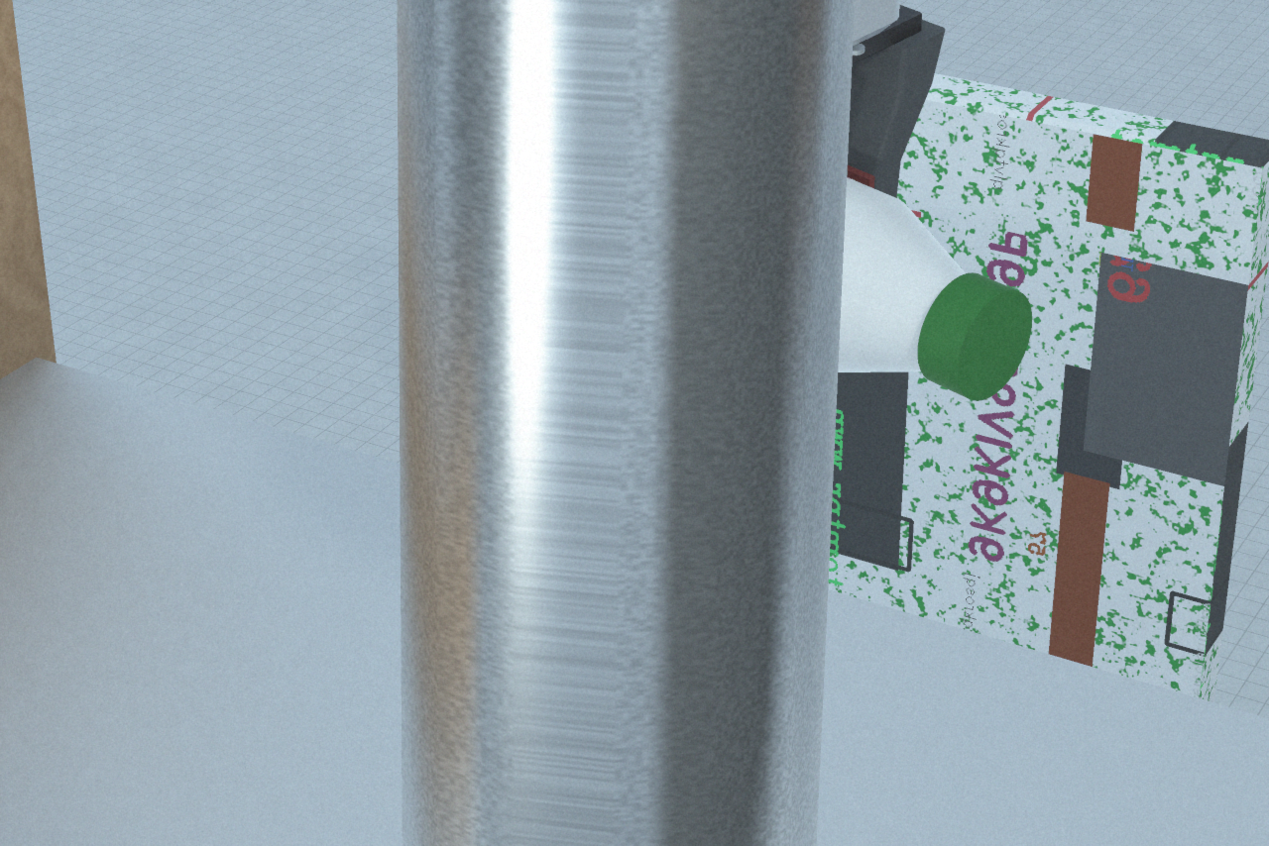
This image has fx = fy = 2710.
How far from the camera would you say pixel 618,638 is? Round it. Don't use digits. Answer: thirty-four centimetres
How far from the camera would you say pixel 770,426 is? Round it. Don't use digits. Answer: thirty-four centimetres
How far from the camera would you say pixel 644,169 is? Round it. Don't use digits. Answer: thirty-two centimetres
How far from the camera would you say pixel 369,629 is? Round it. Don't use digits. Answer: ninety-eight centimetres
How far from the camera would you say pixel 621,503 is? Round it. Don't use digits. Answer: thirty-four centimetres
